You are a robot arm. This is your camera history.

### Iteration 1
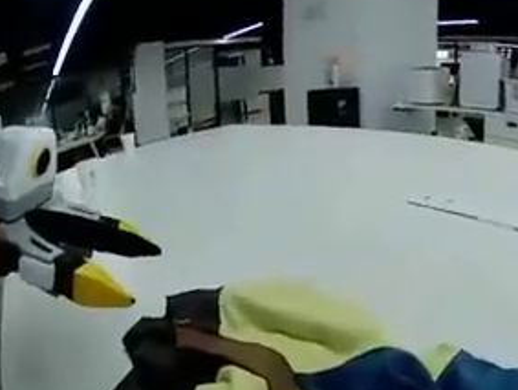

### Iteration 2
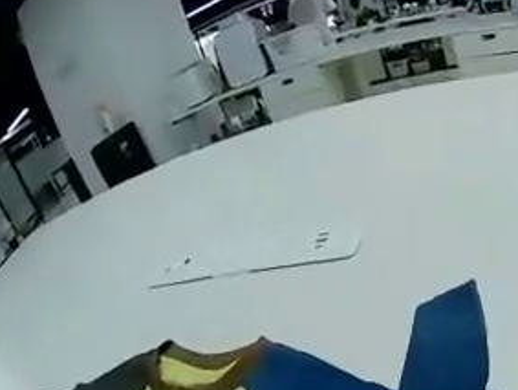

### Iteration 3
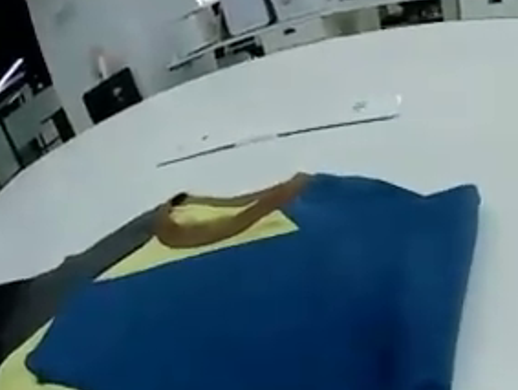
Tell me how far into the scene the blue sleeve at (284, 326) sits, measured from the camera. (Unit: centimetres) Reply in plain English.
Looking through the camera, the blue sleeve at (284, 326) is about 16.2 cm away.

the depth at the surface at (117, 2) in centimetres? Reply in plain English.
The surface at (117, 2) has a depth from the camera of 255.5 cm.

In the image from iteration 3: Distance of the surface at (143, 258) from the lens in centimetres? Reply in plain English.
Measured from the camera, the surface at (143, 258) is 27.1 cm away.

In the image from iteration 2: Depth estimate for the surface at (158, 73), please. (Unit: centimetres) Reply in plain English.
In camera coordinates, the surface at (158, 73) has a depth of 295.0 cm.

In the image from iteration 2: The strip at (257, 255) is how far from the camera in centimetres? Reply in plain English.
The strip at (257, 255) is at a depth of 43.4 cm.

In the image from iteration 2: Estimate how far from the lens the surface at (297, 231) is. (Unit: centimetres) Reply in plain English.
Looking through the camera, the surface at (297, 231) is about 43.6 cm away.

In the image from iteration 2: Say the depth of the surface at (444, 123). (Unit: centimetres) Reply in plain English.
The surface at (444, 123) sits 54.1 cm from the camera.

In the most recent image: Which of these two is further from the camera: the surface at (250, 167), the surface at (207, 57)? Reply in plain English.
Looking at the surface at (250, 167) and the surface at (207, 57), the one further back is the surface at (207, 57).

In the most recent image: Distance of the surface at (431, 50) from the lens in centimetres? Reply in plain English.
The surface at (431, 50) appears at a camera distance of 51.2 cm.

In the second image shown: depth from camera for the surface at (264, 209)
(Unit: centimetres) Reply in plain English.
The estimated depth of the surface at (264, 209) from the camera is 52.9 cm.

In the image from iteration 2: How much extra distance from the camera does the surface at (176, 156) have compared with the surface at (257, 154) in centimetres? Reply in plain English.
The difference in camera distance, the surface at (176, 156) minus the surface at (257, 154), is 214.6 cm.

